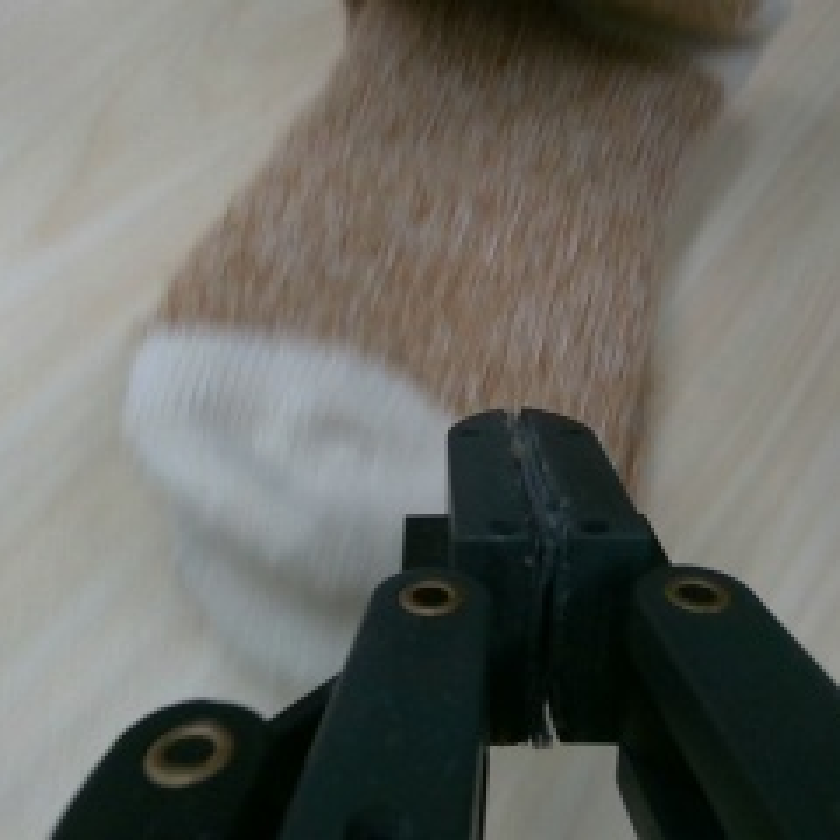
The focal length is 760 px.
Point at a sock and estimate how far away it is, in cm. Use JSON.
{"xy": [411, 288], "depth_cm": 17.6}
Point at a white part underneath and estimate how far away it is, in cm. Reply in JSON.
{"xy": [288, 435], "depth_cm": 14.9}
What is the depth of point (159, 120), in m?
0.203
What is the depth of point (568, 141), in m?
0.200
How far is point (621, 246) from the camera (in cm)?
18.7
